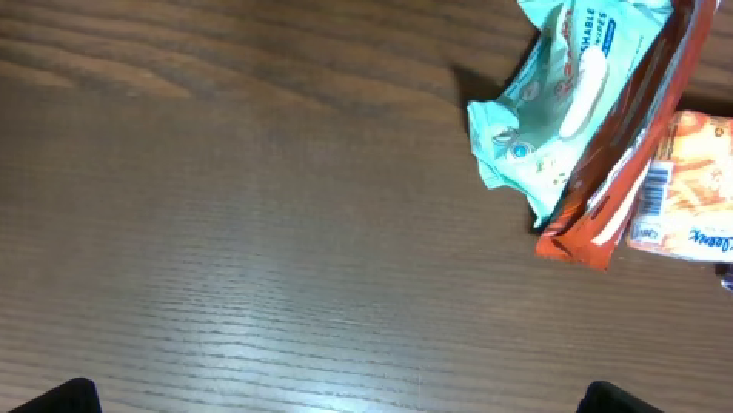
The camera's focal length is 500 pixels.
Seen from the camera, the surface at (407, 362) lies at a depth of 28.6 cm.
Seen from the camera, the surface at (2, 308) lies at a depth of 25.8 cm.
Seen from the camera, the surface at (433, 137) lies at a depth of 27.7 cm.
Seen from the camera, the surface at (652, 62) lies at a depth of 25.2 cm.
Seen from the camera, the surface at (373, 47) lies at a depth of 27.0 cm.
